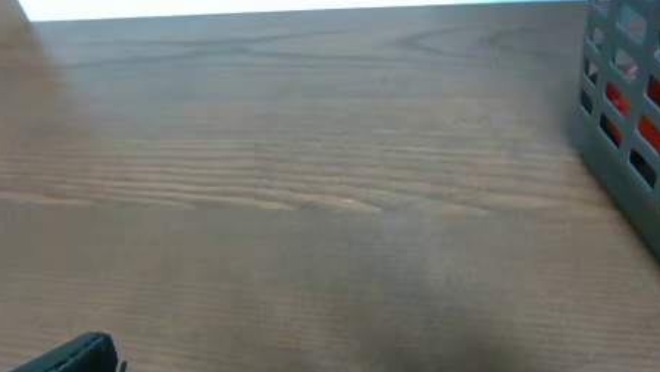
depth at the spot at (x=410, y=371) - 9.4 inches
depth to the spot at (x=38, y=237) - 13.7 inches
Euclidean distance the spot at (x=38, y=91) to the spot at (x=140, y=33) - 5.7 inches
farther target (the spot at (x=140, y=33), the spot at (x=152, y=153)) - the spot at (x=140, y=33)
the spot at (x=38, y=91) observed depth - 20.5 inches
